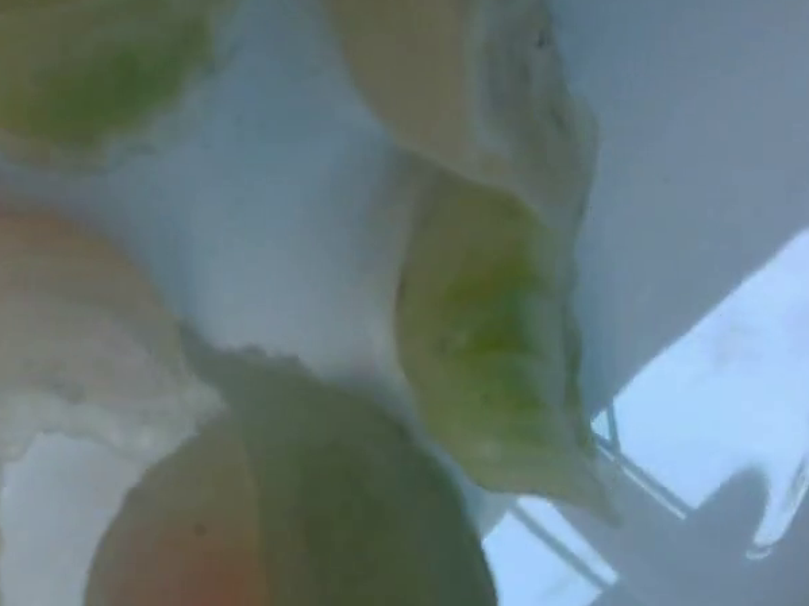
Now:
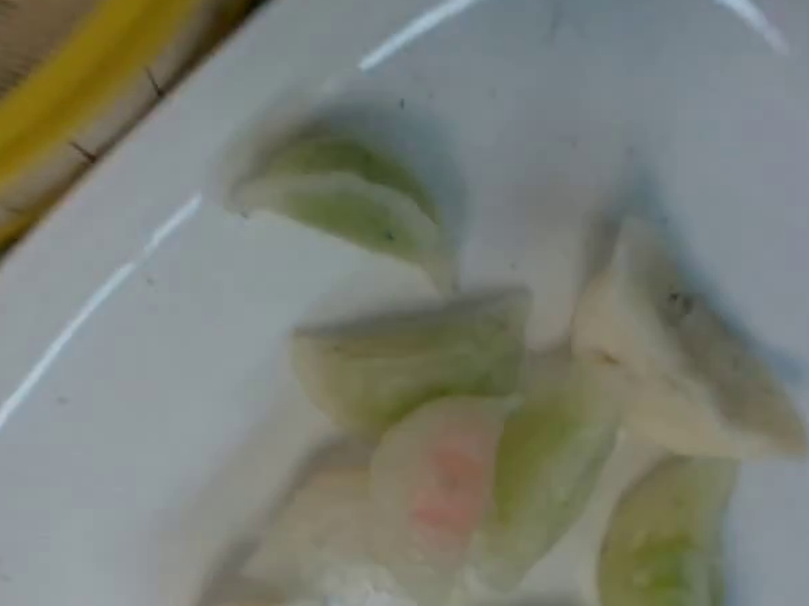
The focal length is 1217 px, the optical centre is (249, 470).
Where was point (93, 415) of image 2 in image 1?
out of view
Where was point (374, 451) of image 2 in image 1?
[29, 182]
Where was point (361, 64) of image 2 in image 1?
out of view
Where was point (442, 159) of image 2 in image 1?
out of view
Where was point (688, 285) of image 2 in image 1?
out of view
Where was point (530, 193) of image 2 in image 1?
out of view
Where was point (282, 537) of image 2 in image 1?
out of view
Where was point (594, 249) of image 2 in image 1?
out of view
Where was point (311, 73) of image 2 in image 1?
out of view
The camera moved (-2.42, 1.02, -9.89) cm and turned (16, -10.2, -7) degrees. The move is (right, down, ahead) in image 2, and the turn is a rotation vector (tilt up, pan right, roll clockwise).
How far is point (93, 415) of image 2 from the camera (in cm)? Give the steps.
Match in image 1: out of view, so can't triangulate
Depth ≈ 25.9 cm
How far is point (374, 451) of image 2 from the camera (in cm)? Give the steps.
Match in image 1: (29, 182)
Lens distortion: small
With the camera's turn undone = (29, 182) rotated by (-16, 10.2, 7) degrees = (267, 518)
Shift in x = 267 - 374 = -107 px
Pixels from centre = 267 - 249 = 18 px
Depth = (focal length × move right - pixels from centre × move ahead) / shift = (1217 × (-2.42) - 18 × (-9.89)) / (-107) = (-2945.14 - (-178.02)) / (-107) = -2767.12 / (-107) = 25.9 cm
